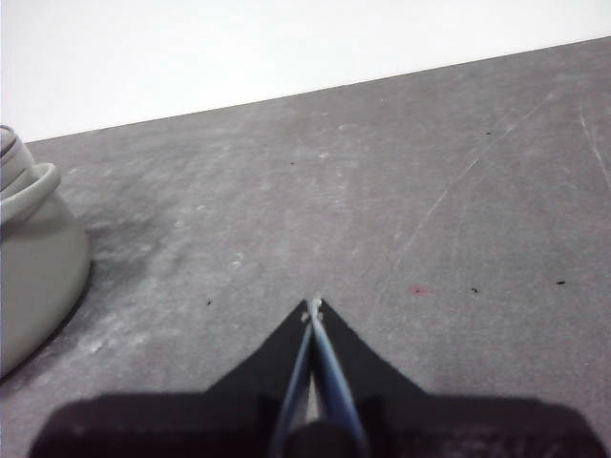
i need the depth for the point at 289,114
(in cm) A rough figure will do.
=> 67 cm
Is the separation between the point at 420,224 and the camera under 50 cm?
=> Yep
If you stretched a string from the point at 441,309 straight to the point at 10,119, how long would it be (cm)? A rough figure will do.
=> 95 cm
